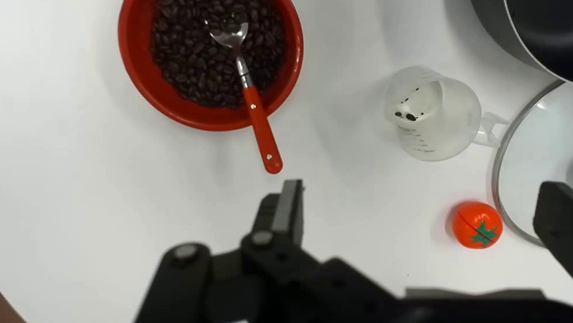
Please check if the measuring jug's width goes beyond 5 centimetres. Write 1 for yes and 0 for no.
Answer:
1
Estimate the red-orange tomato's real width, not how big it looks in the image. Tell me briefly.
Answer:
Roughly 6.1 centimetres.
What's the distance to the measuring jug from the camera position? Tell me briefly.
Answer:
Estimated at 44.3 centimetres.
What distance is the lid from the camera at? Tell me briefly.
Answer:
Looks like 53.0 centimetres.
Distance of the table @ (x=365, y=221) from the lens? Tell me briefly.
Answer:
Looks like 54.3 centimetres.
Can you tell how far the pot is from the camera? Tell me briefly.
Answer:
40.2 centimetres or so.
